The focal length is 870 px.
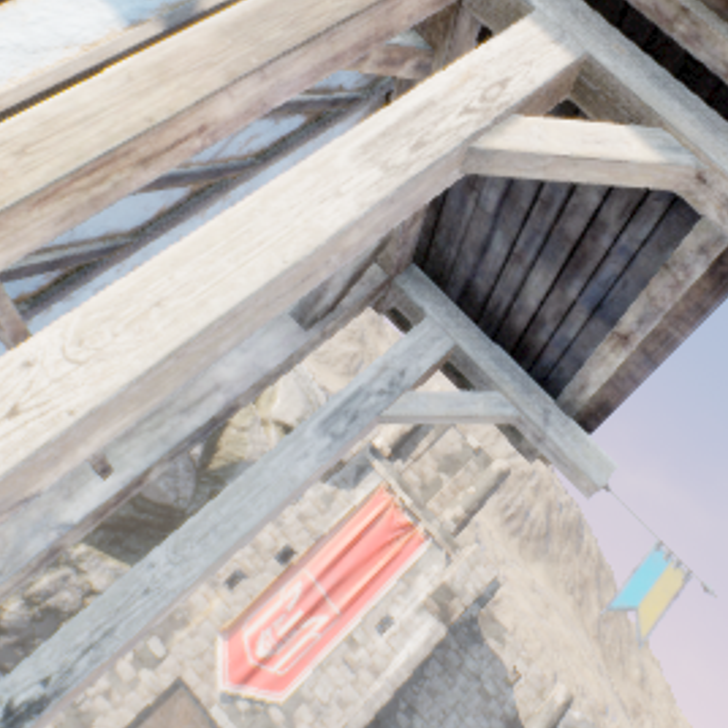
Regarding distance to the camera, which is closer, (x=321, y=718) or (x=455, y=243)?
(x=455, y=243)

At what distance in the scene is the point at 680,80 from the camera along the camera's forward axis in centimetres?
291

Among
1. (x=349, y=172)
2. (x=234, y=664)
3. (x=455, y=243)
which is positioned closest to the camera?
(x=349, y=172)

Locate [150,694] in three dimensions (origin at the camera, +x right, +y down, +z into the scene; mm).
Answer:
(-6909, 10852, 34978)

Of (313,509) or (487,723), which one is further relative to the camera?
(487,723)

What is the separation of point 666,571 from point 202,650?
3234cm

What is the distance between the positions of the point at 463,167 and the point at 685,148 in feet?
2.60

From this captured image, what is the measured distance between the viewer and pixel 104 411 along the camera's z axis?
7.75 feet

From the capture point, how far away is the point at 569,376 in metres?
5.07

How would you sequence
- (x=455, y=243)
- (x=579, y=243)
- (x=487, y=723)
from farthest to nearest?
(x=487, y=723), (x=455, y=243), (x=579, y=243)

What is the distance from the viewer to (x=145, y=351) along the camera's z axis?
238 centimetres

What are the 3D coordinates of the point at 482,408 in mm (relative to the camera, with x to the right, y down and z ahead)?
(729, 243, 5352)

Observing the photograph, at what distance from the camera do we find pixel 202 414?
5.18 metres

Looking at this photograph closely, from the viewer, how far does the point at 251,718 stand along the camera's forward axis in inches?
1393

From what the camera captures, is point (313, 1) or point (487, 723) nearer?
point (313, 1)

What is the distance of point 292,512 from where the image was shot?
37.1m

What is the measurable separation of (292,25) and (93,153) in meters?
0.75

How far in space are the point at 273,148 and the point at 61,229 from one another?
1488mm

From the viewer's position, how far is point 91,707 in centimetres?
3458

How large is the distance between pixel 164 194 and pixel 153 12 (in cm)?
87

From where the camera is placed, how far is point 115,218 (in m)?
3.62

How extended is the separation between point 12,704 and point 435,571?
1337 inches

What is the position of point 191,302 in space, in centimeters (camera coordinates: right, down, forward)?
(-44, -18, 243)
